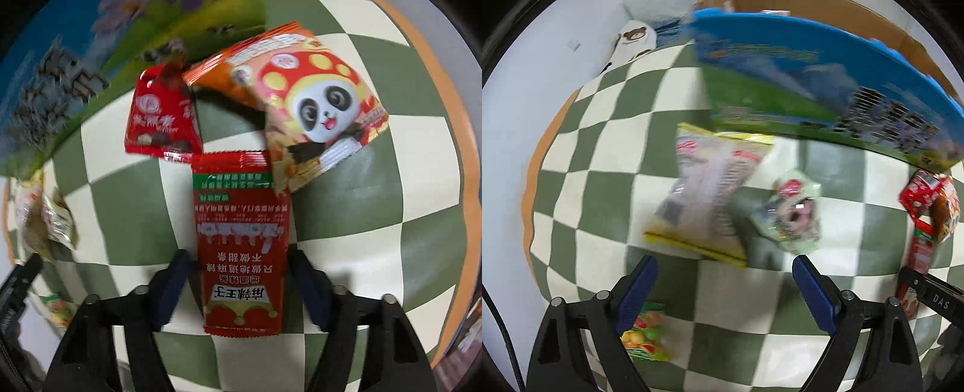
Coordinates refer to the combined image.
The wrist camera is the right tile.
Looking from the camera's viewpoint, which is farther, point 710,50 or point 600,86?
point 600,86

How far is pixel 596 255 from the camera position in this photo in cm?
17.4

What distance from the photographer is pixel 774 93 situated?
0.11 m

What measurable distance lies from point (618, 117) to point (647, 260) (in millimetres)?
194

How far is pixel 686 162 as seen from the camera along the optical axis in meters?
0.16

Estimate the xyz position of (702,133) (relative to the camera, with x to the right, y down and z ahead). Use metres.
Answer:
(-0.019, -0.064, 0.164)

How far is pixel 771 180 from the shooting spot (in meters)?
0.15

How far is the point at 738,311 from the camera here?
14.5 centimetres

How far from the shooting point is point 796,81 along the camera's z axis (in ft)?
0.31

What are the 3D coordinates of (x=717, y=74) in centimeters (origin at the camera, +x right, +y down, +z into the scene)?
(-0.3, -8.4, 10.0)

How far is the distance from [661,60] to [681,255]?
258 mm

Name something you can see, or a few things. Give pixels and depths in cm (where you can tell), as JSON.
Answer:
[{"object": "yellow-edged clear snack bag", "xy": [704, 196]}, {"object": "pale green packet", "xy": [792, 211], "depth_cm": 13.9}, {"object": "fruit-candy packet", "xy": [646, 335], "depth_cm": 14.4}, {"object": "checkered cloth", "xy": [602, 193], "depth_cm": 18.1}, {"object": "cardboard box", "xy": [858, 23]}]

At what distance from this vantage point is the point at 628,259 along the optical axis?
165 millimetres

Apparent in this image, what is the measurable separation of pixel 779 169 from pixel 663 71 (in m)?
0.20

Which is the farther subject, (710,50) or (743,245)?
(743,245)

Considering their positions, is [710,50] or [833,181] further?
[833,181]

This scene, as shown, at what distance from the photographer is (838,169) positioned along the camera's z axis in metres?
0.14

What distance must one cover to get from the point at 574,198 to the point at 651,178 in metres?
0.13
